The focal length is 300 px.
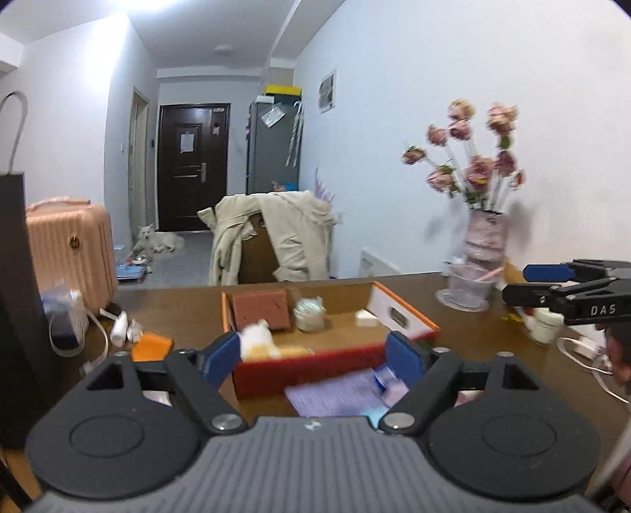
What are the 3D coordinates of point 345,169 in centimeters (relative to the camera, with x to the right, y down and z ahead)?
(21.1, -66.6, 199.3)

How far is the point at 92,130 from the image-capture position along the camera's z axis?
1.885 m

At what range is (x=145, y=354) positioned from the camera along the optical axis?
1.355 ft

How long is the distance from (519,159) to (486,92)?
0.929 feet

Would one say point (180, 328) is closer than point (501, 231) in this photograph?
Yes

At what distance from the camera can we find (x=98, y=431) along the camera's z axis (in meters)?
0.043

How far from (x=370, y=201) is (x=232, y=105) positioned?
11.795ft

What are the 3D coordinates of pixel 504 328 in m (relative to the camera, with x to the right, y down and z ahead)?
(0.444, 0.150, 0.579)

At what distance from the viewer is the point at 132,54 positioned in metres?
2.140

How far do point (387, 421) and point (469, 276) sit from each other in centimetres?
81.9

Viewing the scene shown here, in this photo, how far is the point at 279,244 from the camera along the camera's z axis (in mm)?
1262

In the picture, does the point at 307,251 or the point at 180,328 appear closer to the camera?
the point at 180,328

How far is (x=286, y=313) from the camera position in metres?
0.546

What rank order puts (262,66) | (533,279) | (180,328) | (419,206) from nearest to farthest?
(533,279), (180,328), (419,206), (262,66)

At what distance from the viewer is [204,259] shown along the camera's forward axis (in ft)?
10.895

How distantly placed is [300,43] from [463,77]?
8.528ft

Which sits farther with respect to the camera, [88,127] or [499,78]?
[88,127]

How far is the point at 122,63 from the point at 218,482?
3369 mm

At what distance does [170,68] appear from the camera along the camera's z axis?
131.67 inches

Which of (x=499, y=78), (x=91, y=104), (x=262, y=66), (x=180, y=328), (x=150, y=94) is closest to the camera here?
(x=180, y=328)

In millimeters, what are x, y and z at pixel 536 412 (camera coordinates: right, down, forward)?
(53, 36, 49)

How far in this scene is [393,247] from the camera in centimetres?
147.5

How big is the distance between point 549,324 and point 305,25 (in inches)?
120.52
